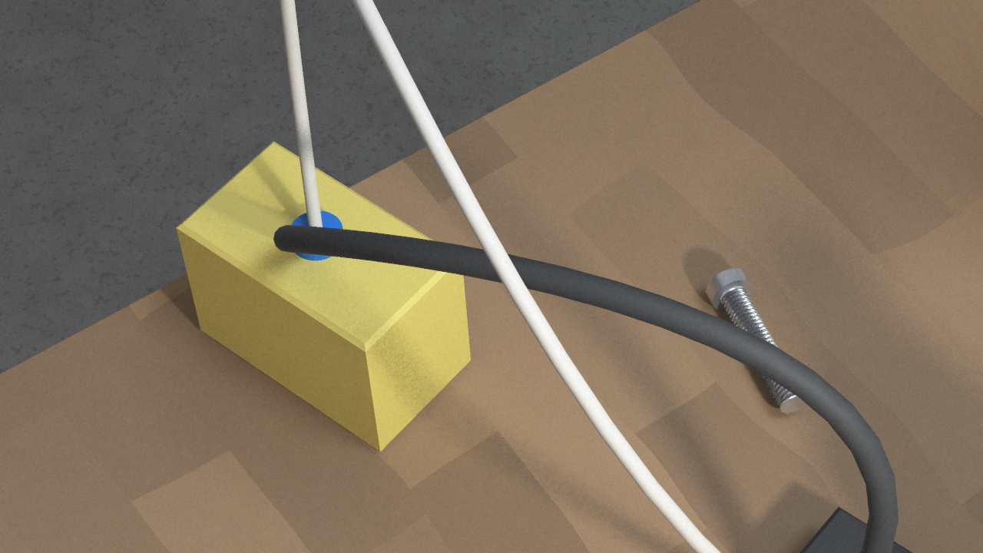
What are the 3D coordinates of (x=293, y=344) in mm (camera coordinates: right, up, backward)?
(-78, -27, -915)

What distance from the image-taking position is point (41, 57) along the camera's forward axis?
229.2cm

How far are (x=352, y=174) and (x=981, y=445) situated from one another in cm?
131.3

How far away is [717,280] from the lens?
955 mm

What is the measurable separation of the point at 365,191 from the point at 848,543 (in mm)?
276

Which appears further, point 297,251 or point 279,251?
point 279,251

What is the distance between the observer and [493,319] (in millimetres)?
969

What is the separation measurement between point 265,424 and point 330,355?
0.060m

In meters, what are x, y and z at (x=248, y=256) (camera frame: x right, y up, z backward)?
(-0.095, 0.008, -0.903)

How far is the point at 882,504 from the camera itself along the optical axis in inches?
30.17

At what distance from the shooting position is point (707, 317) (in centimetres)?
73.6

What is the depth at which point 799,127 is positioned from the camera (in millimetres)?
1026

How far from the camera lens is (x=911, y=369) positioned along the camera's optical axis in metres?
0.944

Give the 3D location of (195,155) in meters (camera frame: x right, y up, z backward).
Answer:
(-0.281, 0.115, -2.204)

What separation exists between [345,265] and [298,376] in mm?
61

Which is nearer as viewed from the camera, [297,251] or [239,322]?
[297,251]

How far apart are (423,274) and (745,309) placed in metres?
0.142

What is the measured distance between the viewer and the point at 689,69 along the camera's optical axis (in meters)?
1.050

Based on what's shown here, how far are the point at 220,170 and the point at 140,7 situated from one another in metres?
0.239

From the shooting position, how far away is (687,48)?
105.8cm
